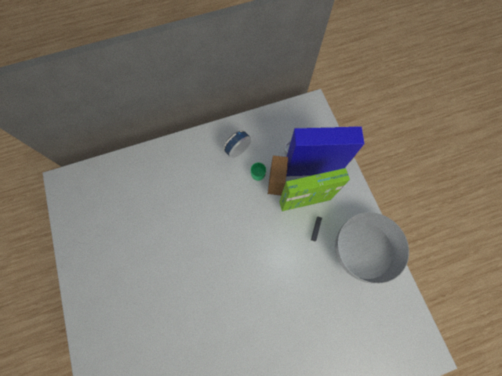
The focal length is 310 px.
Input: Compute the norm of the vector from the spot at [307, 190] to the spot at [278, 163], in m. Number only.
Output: 0.127
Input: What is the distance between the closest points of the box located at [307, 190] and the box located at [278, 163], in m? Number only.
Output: 0.016
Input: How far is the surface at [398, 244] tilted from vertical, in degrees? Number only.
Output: 10
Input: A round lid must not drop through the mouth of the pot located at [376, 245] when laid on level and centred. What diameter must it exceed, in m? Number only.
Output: 0.177
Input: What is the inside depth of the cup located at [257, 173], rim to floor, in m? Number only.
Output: 0.035
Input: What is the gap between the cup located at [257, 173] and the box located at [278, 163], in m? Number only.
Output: 0.012
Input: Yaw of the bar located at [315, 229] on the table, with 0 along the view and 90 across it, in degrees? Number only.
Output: 17
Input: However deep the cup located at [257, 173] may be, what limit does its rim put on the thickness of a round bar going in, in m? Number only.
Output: 0.043
